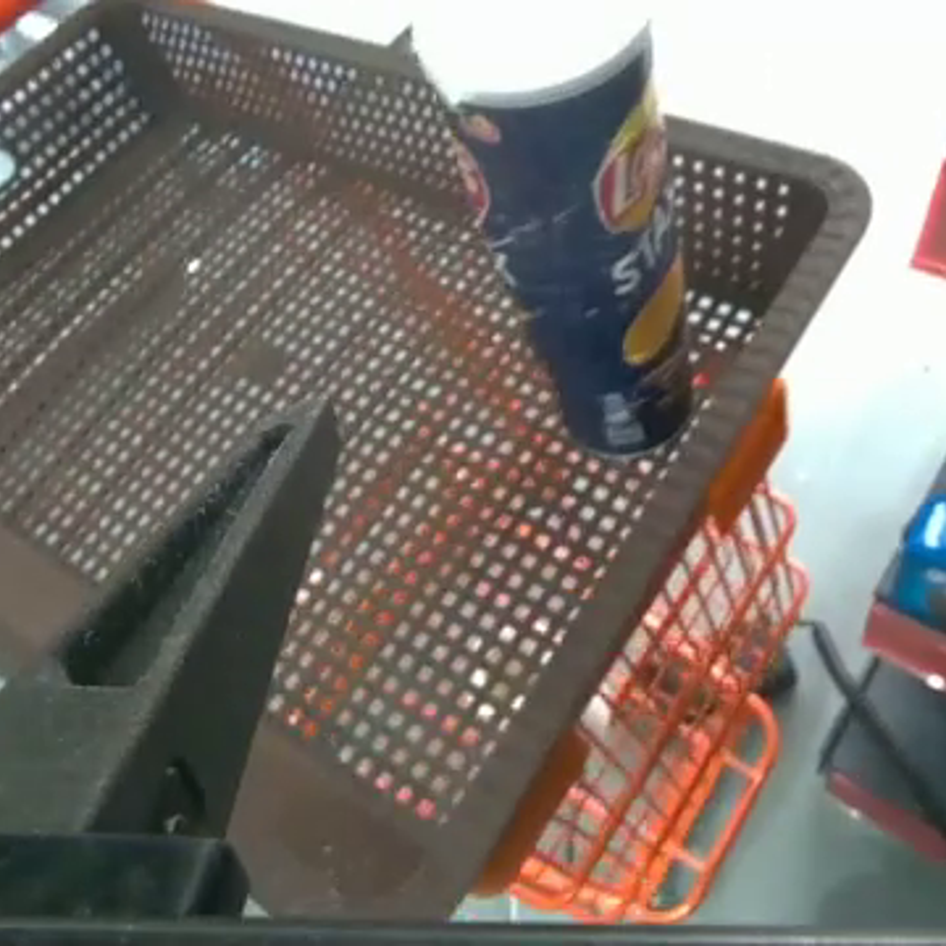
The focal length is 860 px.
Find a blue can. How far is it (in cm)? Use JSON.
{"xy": [579, 237], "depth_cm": 26.8}
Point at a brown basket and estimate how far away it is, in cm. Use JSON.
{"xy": [27, 316], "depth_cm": 50.1}
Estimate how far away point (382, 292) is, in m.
0.475
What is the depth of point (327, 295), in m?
0.480
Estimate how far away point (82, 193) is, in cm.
54.8
